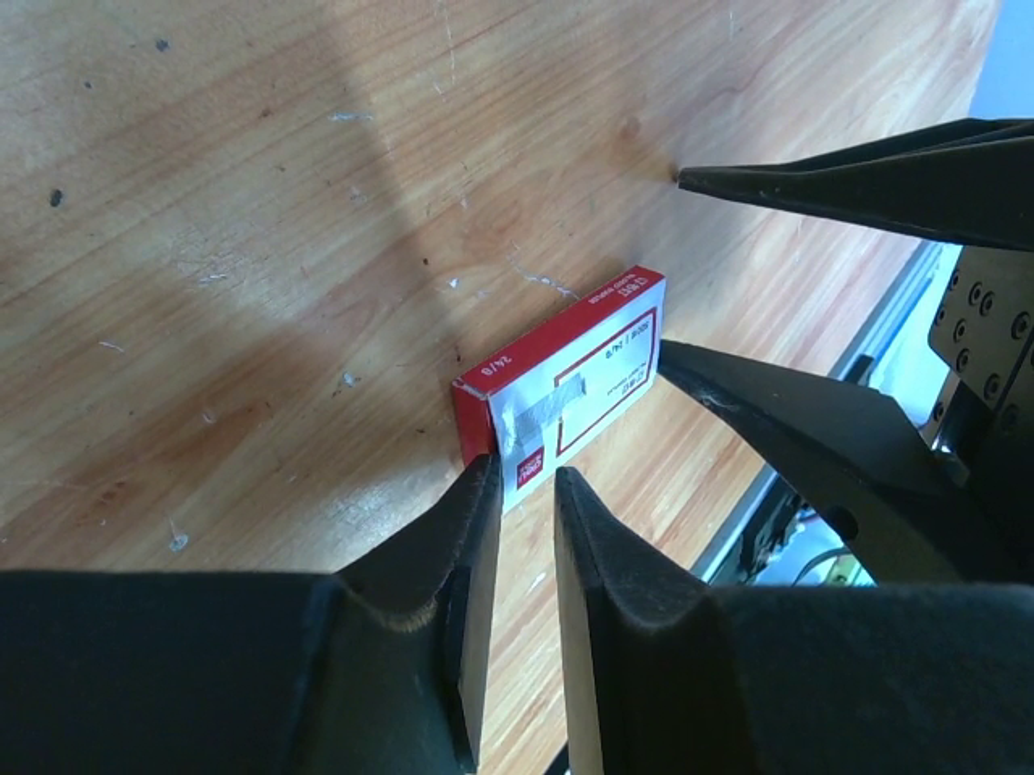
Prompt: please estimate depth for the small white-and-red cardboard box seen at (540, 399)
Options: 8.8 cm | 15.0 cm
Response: 15.0 cm

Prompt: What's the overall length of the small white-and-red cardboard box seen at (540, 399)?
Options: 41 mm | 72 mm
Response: 72 mm

